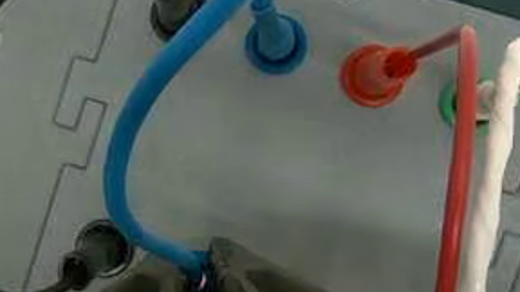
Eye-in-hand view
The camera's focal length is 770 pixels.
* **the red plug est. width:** 1.4 cm
